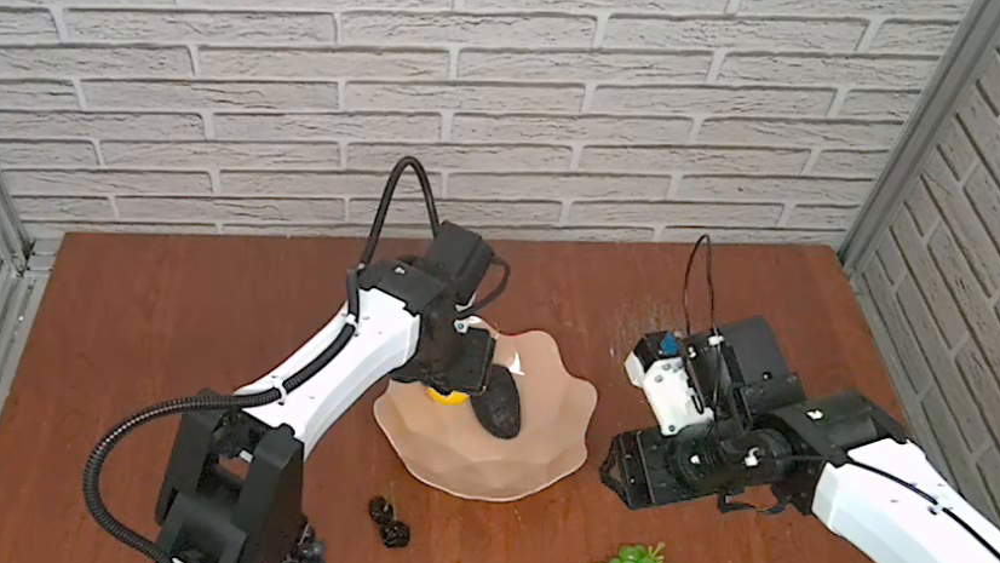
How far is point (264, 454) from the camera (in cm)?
60.5
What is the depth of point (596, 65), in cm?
106.6
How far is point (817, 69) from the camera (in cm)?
106.9
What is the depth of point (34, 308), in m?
1.180
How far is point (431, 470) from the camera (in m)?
0.992
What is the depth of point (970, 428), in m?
1.039
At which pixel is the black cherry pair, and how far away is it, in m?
(392, 534), 0.941 m
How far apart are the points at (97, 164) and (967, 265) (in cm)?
109.8
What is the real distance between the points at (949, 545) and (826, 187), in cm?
82.4
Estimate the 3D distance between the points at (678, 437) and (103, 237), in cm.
87.4
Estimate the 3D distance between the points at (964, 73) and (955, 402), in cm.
39.2
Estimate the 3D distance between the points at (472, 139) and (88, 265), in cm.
56.0
